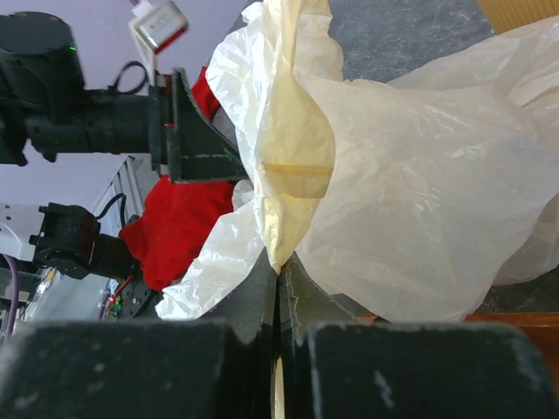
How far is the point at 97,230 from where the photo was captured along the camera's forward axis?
0.558 m

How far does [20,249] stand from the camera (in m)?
0.483

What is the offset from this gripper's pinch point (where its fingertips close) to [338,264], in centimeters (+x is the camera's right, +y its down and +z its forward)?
(2.8, 0.9, 2.7)

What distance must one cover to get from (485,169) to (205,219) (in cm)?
34.4

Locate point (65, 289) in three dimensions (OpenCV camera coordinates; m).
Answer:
(-0.451, 0.169, 0.797)

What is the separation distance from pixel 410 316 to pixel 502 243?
0.052 m

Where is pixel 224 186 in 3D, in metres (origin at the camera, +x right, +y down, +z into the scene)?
(-0.066, -0.028, 0.452)

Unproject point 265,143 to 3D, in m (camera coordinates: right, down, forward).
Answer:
(-0.004, -0.020, 0.118)

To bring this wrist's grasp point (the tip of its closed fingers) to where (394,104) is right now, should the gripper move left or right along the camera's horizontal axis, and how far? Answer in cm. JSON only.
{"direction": "right", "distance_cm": 5.6}

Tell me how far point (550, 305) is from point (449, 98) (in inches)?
5.34

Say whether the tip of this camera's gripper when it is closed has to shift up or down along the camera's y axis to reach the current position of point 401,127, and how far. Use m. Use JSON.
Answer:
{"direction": "up", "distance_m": 0.057}

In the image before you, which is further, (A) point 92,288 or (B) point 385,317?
(A) point 92,288

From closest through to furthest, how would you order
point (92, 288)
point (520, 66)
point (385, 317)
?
point (385, 317), point (520, 66), point (92, 288)

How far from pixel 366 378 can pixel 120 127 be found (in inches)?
13.83

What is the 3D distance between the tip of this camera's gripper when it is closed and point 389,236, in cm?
5.9

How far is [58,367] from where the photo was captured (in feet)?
0.101

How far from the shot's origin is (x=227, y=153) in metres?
0.357

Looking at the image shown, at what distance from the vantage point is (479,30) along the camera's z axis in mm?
313

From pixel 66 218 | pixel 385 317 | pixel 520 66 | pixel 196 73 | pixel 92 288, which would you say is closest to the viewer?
pixel 385 317

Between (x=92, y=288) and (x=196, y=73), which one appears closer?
(x=92, y=288)

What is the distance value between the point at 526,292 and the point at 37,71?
1.193ft

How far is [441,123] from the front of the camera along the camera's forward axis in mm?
177

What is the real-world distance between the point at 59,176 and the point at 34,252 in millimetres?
362

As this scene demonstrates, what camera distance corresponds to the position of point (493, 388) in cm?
2.9

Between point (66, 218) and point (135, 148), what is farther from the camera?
point (66, 218)

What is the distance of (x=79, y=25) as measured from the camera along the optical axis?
66.6cm

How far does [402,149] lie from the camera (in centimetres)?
18.1
